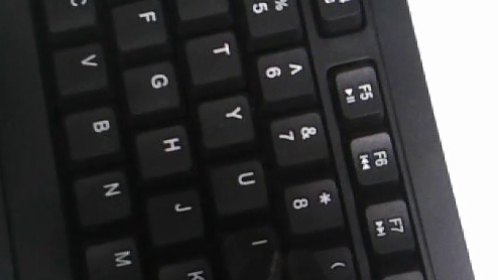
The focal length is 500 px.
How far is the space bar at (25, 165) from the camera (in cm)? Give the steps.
Physical span ≈ 1.5 cm
Endpoints: (2, 169), (53, 161)
Span in the image = sqrt((53 - 2)^2 + (169 - 161)^2) = 52 px
Distance = focal length * physical span / span in the image = 500 * 1.5 / 52 = 14.4 cm
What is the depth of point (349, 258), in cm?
13.3
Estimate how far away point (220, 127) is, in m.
0.138
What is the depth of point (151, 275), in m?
0.137
